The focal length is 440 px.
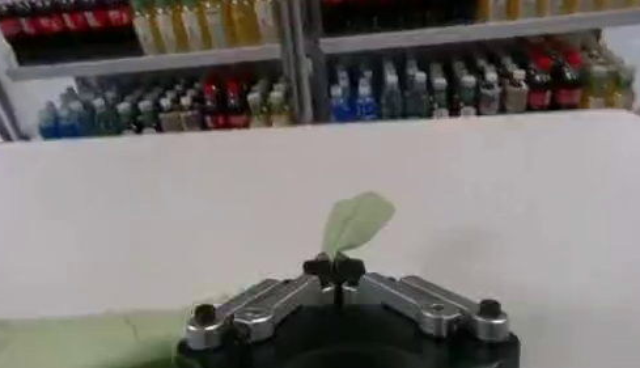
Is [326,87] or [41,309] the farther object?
[326,87]

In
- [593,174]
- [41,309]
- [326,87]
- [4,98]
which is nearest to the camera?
[41,309]

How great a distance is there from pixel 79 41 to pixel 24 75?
221 millimetres

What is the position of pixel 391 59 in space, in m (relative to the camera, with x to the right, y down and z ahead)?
(0.233, -0.402, 1.394)

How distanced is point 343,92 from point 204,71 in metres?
0.51

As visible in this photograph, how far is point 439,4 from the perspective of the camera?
116.0 cm

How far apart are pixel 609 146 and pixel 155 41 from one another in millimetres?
1200

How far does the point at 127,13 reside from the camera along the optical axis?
1.24 m

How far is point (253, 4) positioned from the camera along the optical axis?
1.20m

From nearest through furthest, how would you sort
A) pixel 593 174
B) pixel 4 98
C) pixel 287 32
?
pixel 593 174 < pixel 287 32 < pixel 4 98

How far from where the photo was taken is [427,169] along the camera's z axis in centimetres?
44.7

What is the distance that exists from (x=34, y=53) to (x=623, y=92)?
1759mm

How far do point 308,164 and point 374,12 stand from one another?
2.808 ft

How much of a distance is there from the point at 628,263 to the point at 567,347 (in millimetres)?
99

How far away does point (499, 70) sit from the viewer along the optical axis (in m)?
1.28

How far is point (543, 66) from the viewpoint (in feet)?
3.94

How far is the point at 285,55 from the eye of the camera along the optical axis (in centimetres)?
117.8

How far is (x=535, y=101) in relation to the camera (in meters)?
1.22

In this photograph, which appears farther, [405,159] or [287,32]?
[287,32]

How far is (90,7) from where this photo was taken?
123.9cm

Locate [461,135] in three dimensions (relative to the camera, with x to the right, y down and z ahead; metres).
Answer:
(0.164, -0.056, 0.500)

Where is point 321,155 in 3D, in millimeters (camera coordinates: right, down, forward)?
(2, -33, 496)
